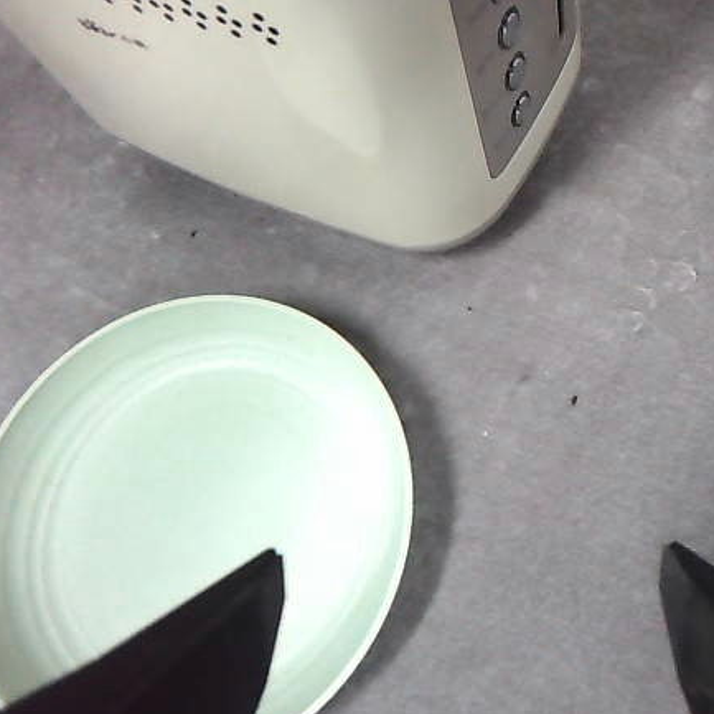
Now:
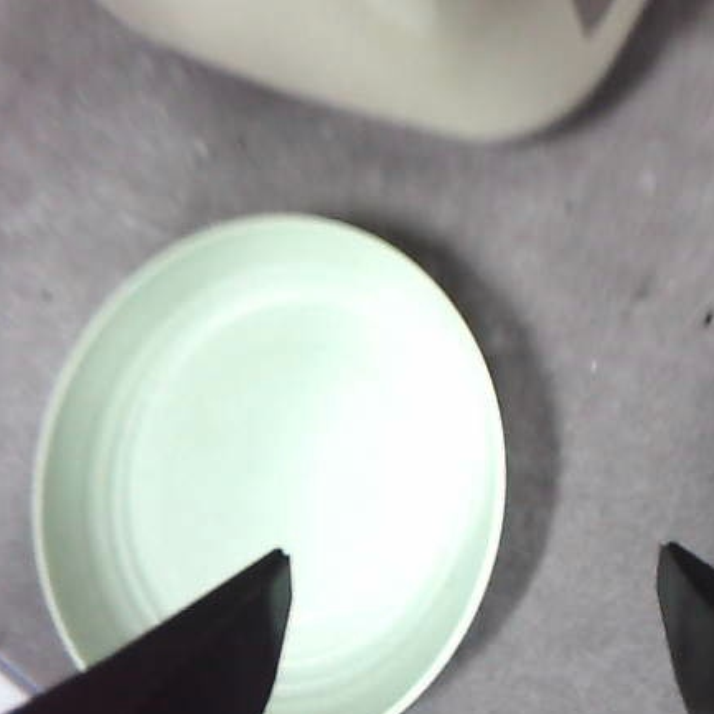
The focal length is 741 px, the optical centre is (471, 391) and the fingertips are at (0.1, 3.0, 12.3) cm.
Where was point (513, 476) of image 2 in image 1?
[416, 520]
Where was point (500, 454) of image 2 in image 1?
[408, 498]
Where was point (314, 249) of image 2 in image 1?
[256, 324]
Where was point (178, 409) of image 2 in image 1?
[111, 459]
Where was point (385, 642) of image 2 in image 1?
[291, 667]
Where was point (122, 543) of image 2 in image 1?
[40, 582]
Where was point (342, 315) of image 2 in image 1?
[275, 381]
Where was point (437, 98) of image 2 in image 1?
[378, 212]
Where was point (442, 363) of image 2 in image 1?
[363, 424]
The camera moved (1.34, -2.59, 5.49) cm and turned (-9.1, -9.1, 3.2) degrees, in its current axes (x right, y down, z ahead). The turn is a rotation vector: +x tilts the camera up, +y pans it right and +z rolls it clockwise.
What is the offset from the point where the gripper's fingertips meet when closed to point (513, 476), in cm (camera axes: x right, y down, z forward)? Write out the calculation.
Same point in image 1: (416, 520)
Lens distortion: small
With the camera's turn undone = (416, 520) rotated by (9.1, 9.1, -3.2) degrees = (538, 400)
Disparity in y = 400 - 476 = -76 px
Pixels from centre = 400 - 391 = 9 px
Depth = (focal length * move down - pixels from centre * move ahead) / disparity = (741 * (-2.59) - 9 * 5.49) / (-76) = (-1919.19 - 49.41) / (-76) = -1968.6 / (-76) = 25.9 cm
Right of the camera = (x - centre x) * depth / focal length = (513 - 471) * 25.9 / 741 = 1.5 cm
Down from the camera = (y - centre y) * depth / focal length = (476 - 391) * 25.9 / 741 = 3.0 cm
Offset = (right, down, depth) - fingertips = (1.5, 3.0, 25.9) - (0.1, 3.0, 12.3) = (1.4, 0.0, 13.6) cm
Between the fingers? no
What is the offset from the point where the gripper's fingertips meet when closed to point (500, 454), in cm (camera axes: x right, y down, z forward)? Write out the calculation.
Same point in image 1: (408, 498)
Lens distortion: small
With the camera's turn undone = (408, 498) rotated by (9.1, 9.1, -3.2) degrees = (529, 379)
Disparity in y = 379 - 454 = -75 px
Pixels from centre = 379 - 391 = -12 px
Depth = (focal length * move down - pixels from centre * move ahead) / disparity = (741 * (-2.59) - (-12) * 5.49) / (-75) = (-1919.19 - (-65.88)) / (-75) = -1853.31 / (-75) = 24.7 cm
Right of the camera = (x - centre x) * depth / focal length = (500 - 471) * 24.7 / 741 = 1.0 cm
Down from the camera = (y - centre y) * depth / focal length = (454 - 391) * 24.7 / 741 = 2.1 cm
Offset = (right, down, depth) - fingertips = (1.0, 2.1, 24.7) - (0.1, 3.0, 12.3) = (0.9, -0.9, 12.4) cm
Between the fingers? no
